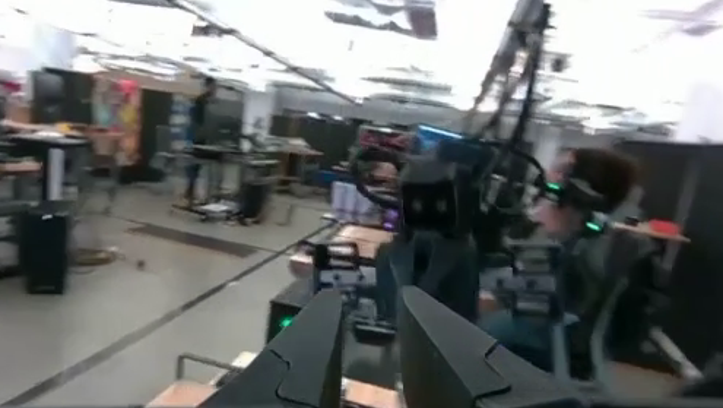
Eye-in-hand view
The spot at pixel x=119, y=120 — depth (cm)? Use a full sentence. From where the picture was taken, the spot at pixel x=119, y=120 is about 499.3 centimetres away.
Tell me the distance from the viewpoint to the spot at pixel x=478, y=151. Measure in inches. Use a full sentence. The estimated depth of the spot at pixel x=478, y=151 from the camera is 16.6 inches.
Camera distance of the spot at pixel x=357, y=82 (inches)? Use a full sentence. From where the picture was taken, the spot at pixel x=357, y=82 is about 211.2 inches away.
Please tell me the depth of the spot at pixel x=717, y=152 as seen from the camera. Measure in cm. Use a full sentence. The spot at pixel x=717, y=152 appears at a camera distance of 349.1 centimetres.
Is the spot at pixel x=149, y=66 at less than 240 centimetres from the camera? no
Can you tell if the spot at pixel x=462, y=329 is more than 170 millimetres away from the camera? no
